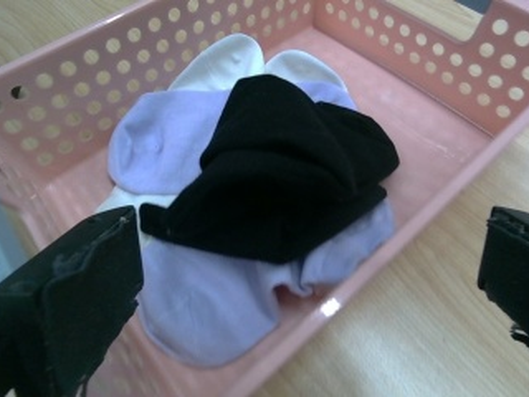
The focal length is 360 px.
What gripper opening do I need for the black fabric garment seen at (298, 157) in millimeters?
81
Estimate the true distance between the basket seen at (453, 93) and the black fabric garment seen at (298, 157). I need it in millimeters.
162
